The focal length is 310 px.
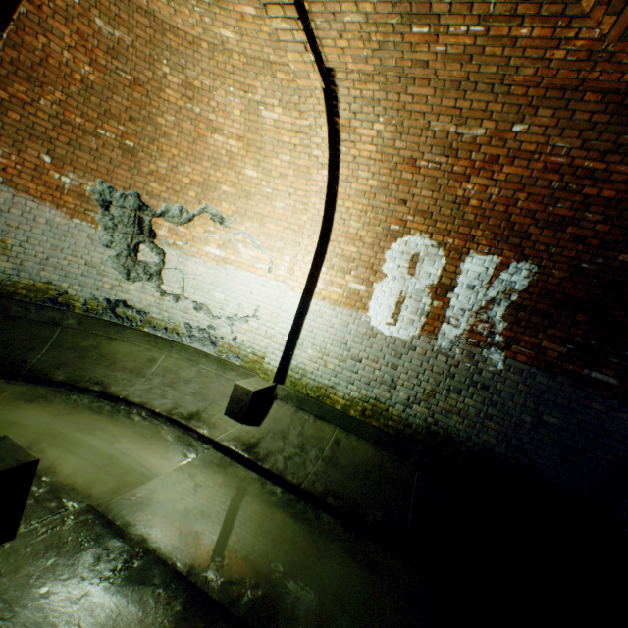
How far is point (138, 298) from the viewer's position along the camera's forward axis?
570 centimetres

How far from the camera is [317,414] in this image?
5.07 meters

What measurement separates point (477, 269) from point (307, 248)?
2548mm

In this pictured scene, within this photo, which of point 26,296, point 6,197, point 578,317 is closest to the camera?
point 578,317

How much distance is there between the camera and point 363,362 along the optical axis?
16.4 feet

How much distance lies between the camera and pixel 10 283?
496 centimetres

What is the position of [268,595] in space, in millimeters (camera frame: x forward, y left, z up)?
(2373, 345, -2125)

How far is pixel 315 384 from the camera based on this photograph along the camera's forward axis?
206 inches

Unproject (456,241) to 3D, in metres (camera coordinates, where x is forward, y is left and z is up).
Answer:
(4.44, -2.02, 1.02)

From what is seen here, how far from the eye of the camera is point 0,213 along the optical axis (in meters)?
4.70

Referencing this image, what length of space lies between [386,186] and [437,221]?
88cm

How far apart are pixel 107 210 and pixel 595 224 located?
23.2 ft

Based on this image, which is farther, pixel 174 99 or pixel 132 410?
pixel 174 99

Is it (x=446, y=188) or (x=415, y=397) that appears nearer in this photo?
(x=446, y=188)

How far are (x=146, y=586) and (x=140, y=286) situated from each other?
4.79m

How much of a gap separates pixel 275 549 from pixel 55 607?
162 cm

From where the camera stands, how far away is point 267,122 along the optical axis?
4609 millimetres

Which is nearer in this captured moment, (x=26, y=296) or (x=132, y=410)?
(x=132, y=410)

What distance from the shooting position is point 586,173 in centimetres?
342

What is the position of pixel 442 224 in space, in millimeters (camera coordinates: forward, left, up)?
(4430, -1806, 1267)

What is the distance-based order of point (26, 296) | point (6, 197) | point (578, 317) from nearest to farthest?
point (578, 317) → point (6, 197) → point (26, 296)

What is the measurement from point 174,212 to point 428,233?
171 inches

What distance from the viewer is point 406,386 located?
4.78 m
